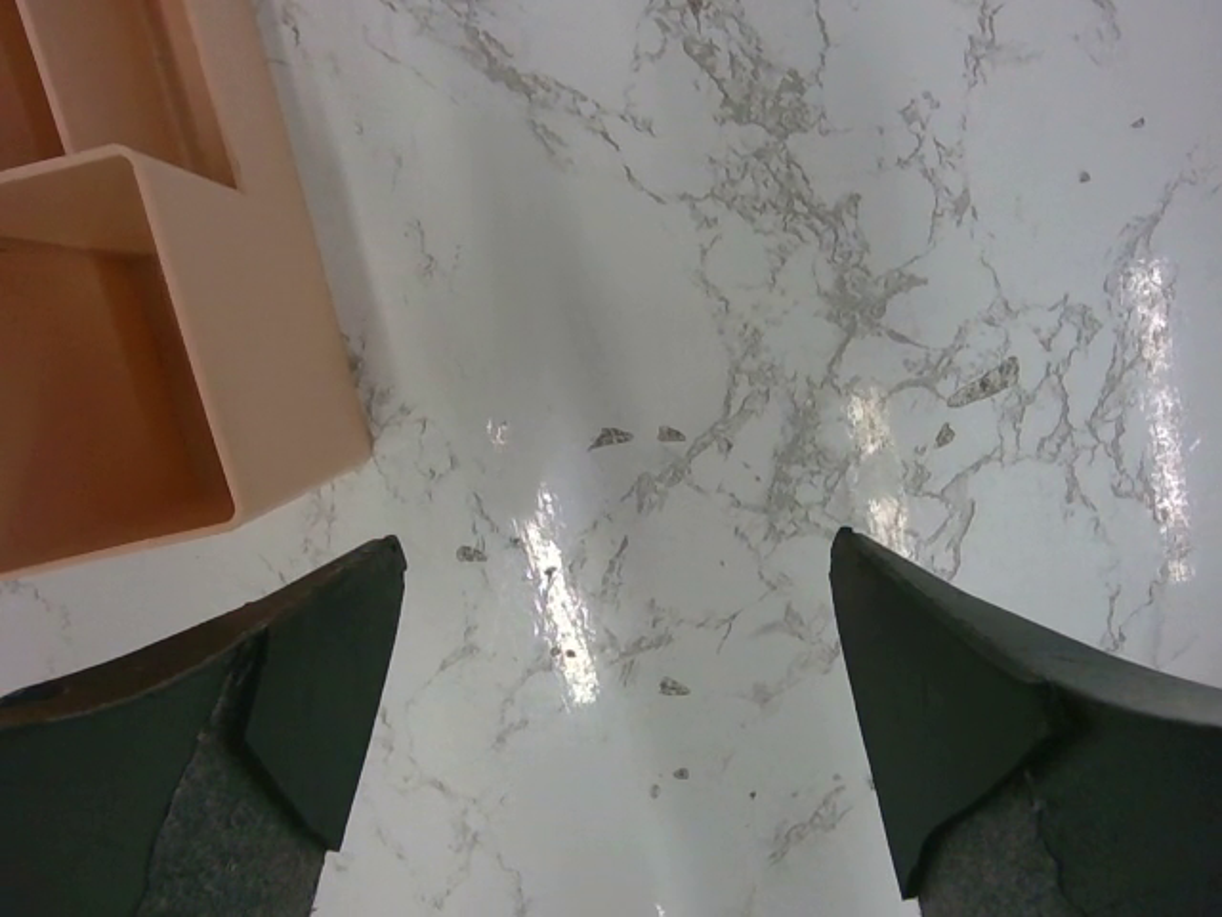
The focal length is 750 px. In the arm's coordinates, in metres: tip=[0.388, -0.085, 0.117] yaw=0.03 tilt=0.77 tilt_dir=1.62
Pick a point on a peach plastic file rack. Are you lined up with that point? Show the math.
Peach plastic file rack: pixel (172, 287)
Spot straight below the gripper: (625, 483)
Error right in the image ≈ -0.094 m
Error up in the image ≈ 0.055 m
Image right, in the arm's axes = (cos(yaw), sin(yaw)) = (cos(0.03), sin(0.03)) = (1.000, 0.030)
Image up, in the arm's axes = (-sin(yaw), cos(yaw)) = (-0.030, 1.000)
Move = error right * image right + error up * image up = -0.094 * (1.000, 0.030) + 0.055 * (-0.030, 1.000) = (-0.096, 0.052) m
Goal = tip + move = (0.388, -0.085) + (-0.096, 0.052) = (0.292, -0.033) m
Distance to move = sqrt((-0.096)^2 + 0.052^2) = 0.109 m
Lined up (within 0.02 m)? 0.109 >= 0.02, so no
